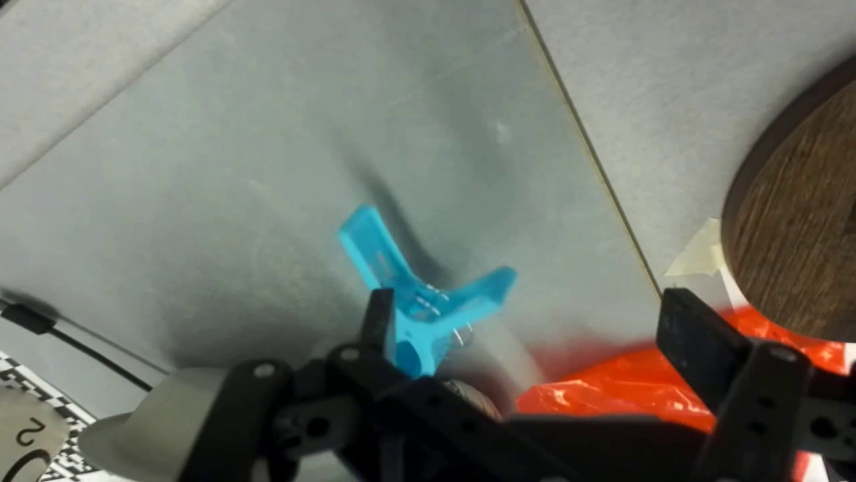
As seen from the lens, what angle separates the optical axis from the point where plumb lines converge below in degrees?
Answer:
36
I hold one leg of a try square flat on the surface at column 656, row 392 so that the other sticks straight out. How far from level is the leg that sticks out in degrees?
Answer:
73
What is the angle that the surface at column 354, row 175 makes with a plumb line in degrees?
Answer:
90
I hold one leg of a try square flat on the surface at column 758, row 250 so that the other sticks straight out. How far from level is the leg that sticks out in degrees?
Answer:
88
